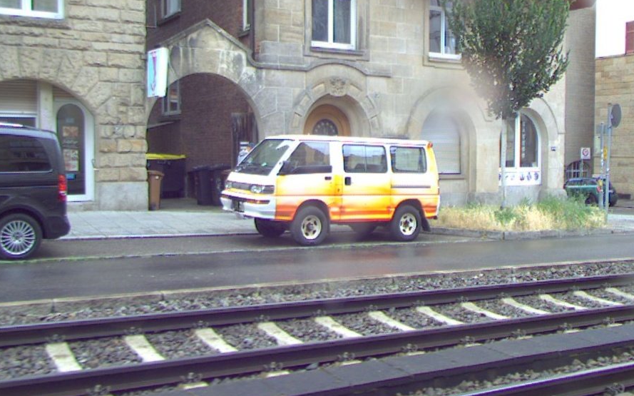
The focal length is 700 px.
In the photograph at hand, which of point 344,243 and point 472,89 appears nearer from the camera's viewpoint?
point 344,243

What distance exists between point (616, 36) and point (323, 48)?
2730cm

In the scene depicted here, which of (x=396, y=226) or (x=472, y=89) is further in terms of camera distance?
(x=472, y=89)

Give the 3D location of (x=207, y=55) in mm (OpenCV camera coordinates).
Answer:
(-2592, -3235, 16492)

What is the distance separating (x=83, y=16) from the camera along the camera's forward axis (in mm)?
14920

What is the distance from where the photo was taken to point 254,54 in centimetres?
1732

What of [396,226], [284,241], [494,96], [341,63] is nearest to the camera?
[284,241]

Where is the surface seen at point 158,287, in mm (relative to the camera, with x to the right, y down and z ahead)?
(-1667, 897, 7419)

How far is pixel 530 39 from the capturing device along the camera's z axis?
51.1 ft

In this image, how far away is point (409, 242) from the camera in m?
13.8

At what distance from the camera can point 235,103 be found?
18507 millimetres

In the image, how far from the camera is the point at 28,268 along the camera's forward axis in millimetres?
10209

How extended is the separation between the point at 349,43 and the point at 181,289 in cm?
1262

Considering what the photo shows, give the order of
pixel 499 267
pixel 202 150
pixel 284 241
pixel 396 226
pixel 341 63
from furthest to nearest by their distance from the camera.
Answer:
pixel 202 150, pixel 341 63, pixel 396 226, pixel 284 241, pixel 499 267

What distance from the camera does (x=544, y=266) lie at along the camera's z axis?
10060mm

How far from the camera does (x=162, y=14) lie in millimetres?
22966

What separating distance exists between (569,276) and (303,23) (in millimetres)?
10490

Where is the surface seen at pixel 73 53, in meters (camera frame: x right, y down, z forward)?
(-5.17, -2.94, 14.84)

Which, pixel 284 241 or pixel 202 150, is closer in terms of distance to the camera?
pixel 284 241

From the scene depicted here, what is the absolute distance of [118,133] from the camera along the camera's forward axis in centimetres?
1546

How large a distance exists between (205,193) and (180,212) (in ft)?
11.9

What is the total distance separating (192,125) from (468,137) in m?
8.32

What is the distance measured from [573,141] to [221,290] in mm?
40997
